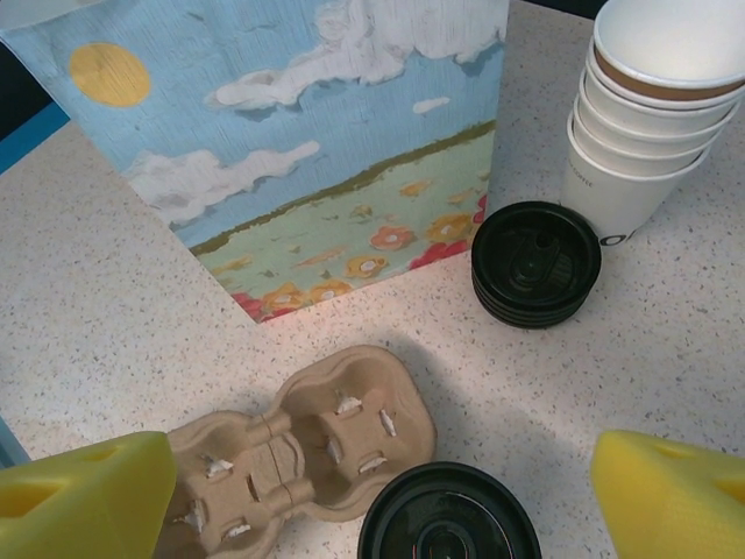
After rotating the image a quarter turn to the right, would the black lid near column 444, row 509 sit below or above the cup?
above
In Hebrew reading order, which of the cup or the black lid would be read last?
the black lid
